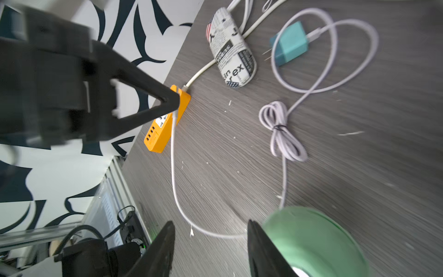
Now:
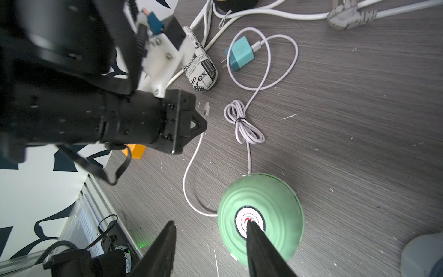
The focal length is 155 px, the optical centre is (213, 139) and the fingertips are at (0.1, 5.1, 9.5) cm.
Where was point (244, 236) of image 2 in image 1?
out of view
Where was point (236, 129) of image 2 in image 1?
[273, 138]
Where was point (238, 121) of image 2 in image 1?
[276, 128]
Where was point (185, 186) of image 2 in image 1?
[206, 192]
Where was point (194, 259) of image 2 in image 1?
[210, 275]
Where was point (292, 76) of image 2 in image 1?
[362, 79]
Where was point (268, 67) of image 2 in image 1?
[330, 64]
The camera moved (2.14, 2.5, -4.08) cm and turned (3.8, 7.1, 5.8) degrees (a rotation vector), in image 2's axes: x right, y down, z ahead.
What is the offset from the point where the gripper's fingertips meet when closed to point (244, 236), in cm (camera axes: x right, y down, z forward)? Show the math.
Same point in image 1: out of view, so can't triangulate
Depth by eye: about 14.4 cm
Right of the camera: about 2.9 cm
Down from the camera: about 8.4 cm
From the fingertips = (right, down, depth) - fingertips = (2.9, 8.4, 14.4) - (0.1, 5.1, 9.5) = (2.8, 3.3, 4.9) cm
Between the fingers? no
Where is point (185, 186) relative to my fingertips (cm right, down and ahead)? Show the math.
Same point in image 1: (206, 192)
Lens distortion: small
Corrected for the turn = (206, 192) rotated by (-3.8, -7.1, -5.8) degrees = (192, 206)
Disparity in y = 206 - 186 = 20 px
Pixels from centre = 206 - 139 = 67 px
Depth = (focal length * move down - pixels from centre * move ahead) / disparity = (155 * 2.5 - 67 * (-4.08)) / 20 = (387.5 - (-273.36)) / 20 = 660.86 / 20 = 33.0 cm
Right of the camera: about -5.9 cm
Down from the camera: about 9.2 cm
From the fingertips = (right, down, depth) - fingertips = (-5.9, 9.2, 33.0) - (0.1, 5.1, 9.5) = (-6.0, 4.1, 23.5) cm
Between the fingers? no
